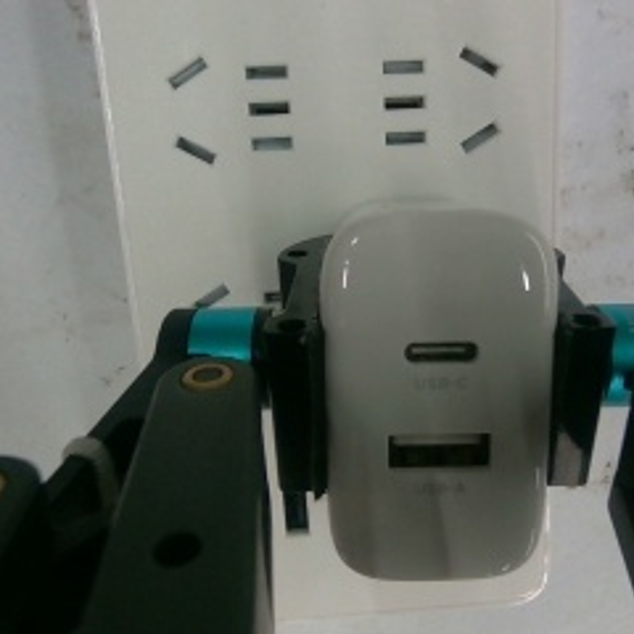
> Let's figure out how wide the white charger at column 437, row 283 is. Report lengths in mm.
Somewhere near 33 millimeters.
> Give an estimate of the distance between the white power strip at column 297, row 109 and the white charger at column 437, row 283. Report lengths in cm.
I'd say 4.8 centimeters.
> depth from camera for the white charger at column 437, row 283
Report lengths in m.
Roughly 0.082 meters.
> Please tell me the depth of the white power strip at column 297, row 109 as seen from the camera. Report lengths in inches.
It's 4.2 inches away.
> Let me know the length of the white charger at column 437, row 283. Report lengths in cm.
Roughly 5.8 centimeters.
